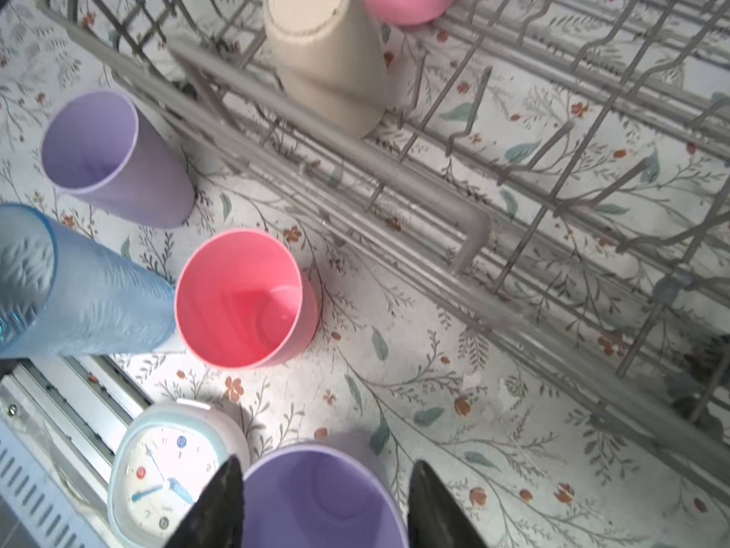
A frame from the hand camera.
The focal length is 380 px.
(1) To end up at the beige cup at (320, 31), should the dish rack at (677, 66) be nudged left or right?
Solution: left
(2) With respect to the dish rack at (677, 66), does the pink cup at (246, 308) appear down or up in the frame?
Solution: down
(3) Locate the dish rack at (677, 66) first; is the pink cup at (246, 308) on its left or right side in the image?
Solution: left
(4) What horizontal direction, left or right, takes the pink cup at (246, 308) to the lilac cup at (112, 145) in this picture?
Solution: left
